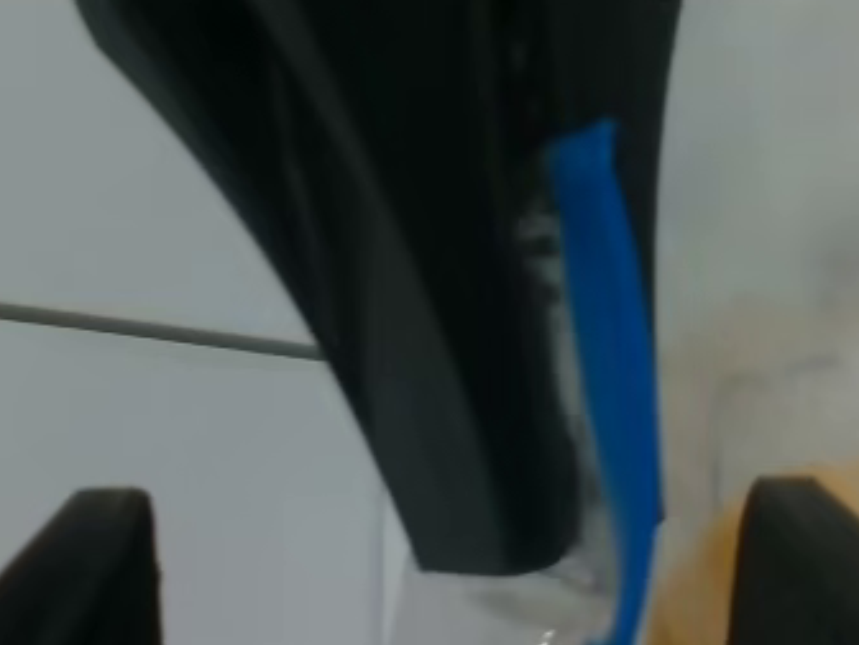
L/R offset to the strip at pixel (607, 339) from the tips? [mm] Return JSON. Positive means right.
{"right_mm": 12}

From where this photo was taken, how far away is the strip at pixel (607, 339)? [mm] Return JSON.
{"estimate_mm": 118}

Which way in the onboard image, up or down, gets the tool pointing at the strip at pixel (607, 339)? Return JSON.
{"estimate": "up"}

